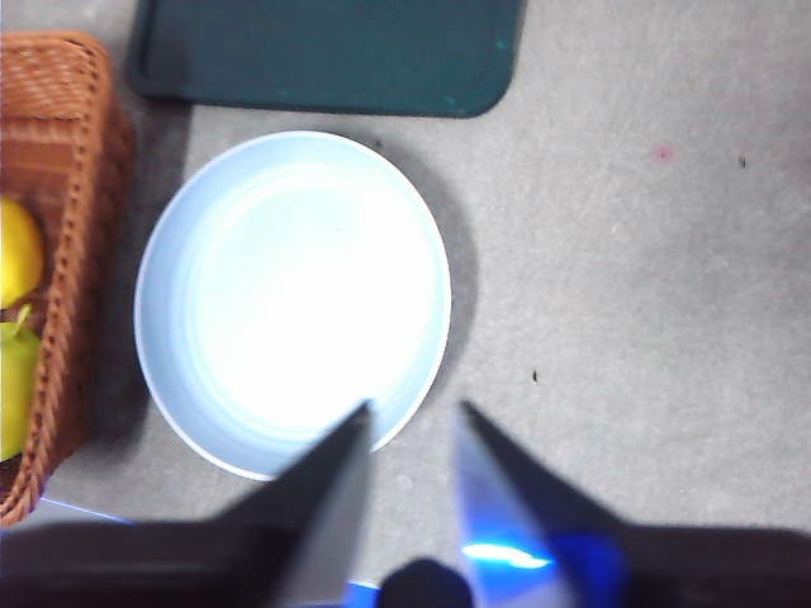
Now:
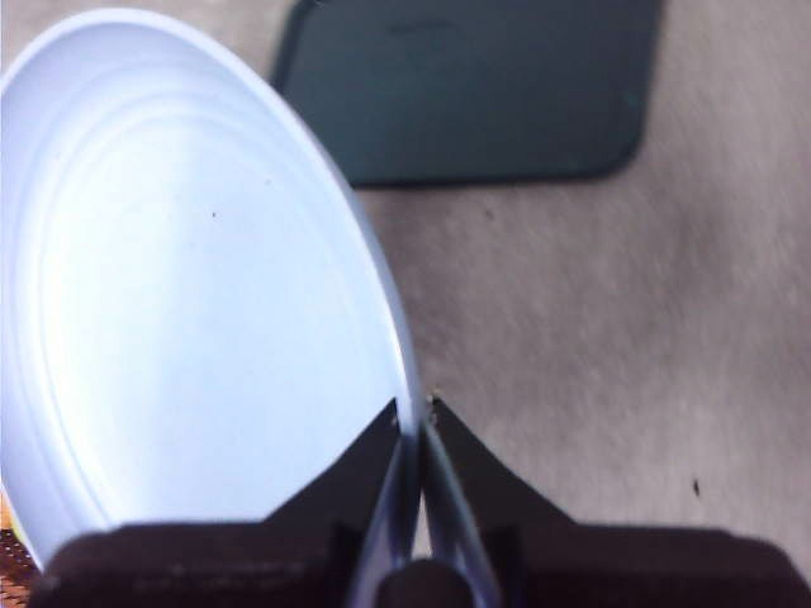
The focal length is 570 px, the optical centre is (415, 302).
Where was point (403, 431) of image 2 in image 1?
on the gripper
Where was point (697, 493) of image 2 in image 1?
[535, 380]
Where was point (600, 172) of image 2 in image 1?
[473, 111]
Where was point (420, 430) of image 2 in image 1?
on the gripper
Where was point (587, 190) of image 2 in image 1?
[462, 126]
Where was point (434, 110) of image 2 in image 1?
[321, 32]
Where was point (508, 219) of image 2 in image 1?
[394, 150]
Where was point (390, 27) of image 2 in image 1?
out of view
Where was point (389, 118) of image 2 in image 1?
[276, 36]
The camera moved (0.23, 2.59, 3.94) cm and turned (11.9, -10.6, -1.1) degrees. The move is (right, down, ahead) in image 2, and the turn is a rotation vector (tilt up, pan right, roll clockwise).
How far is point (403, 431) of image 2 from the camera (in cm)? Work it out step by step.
In image 1: it moves with the camera, so can't triangulate
Estimated depth ≈ 11.3 cm
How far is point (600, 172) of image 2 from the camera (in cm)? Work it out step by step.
In image 1: (473, 111)
Lens distortion: small
Without the rotation = (473, 111) rotated by (-11.9, 10.6, 1.1) degrees = (580, 234)
Disparity in y = 234 − 172 = 62 px
Pixels from centre = 234 − 302 = -68 px
Depth = (focal length × move down − pixels from centre × move ahead) / disparity = (570 × 2.59 − (-68) × 3.94) / 62 = (1476.3 − (-267.92)) / 62 = 1744.22 / 62 = 28.1 cm
